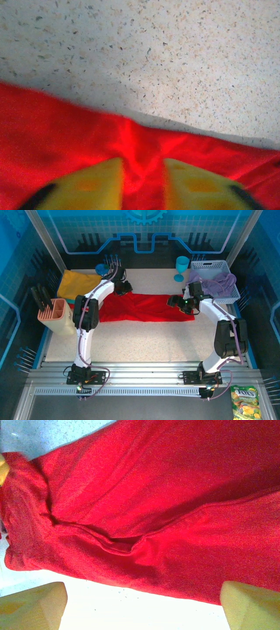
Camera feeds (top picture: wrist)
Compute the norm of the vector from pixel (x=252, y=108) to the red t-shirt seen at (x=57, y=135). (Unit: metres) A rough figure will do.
Just about 0.24 metres.

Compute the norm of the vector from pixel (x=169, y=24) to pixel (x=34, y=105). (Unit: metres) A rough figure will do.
Just about 0.13 metres.

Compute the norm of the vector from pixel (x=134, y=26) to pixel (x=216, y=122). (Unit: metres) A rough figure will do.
Just about 0.14 metres.

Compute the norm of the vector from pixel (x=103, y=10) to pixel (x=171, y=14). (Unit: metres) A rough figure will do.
Just about 0.06 metres.

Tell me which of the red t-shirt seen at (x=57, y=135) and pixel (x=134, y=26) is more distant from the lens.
Looks like pixel (x=134, y=26).

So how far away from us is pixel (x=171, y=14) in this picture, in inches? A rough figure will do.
That's 6 inches.

